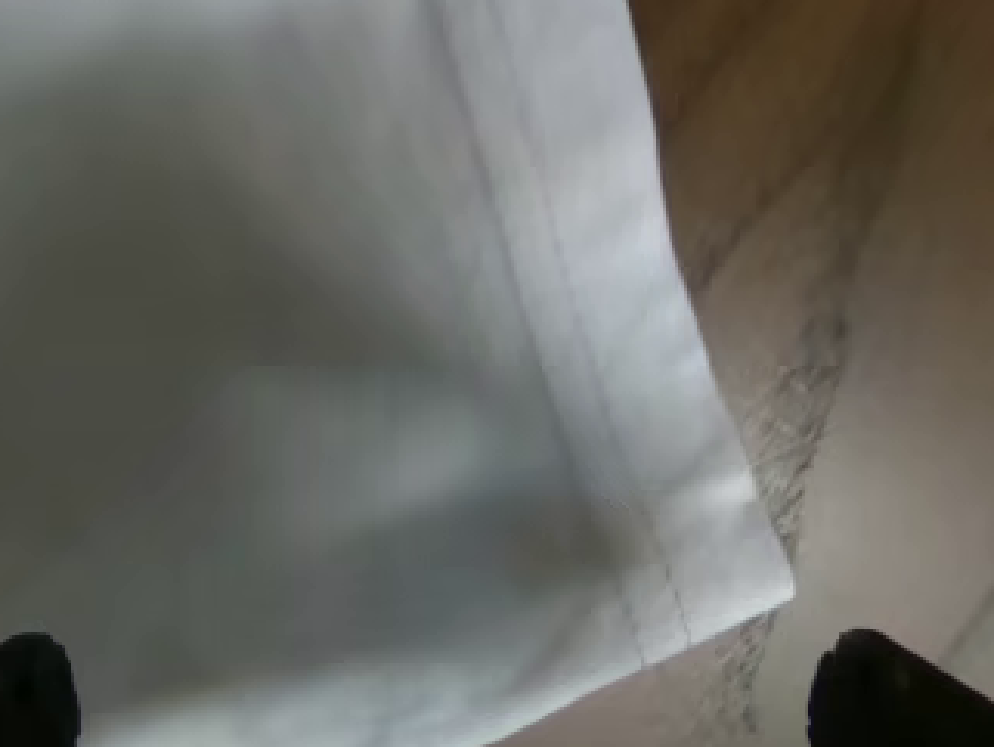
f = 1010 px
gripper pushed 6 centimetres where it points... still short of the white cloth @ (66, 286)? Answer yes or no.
No.

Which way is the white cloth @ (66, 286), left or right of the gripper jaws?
Left.

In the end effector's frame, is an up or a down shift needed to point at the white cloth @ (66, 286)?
Up.

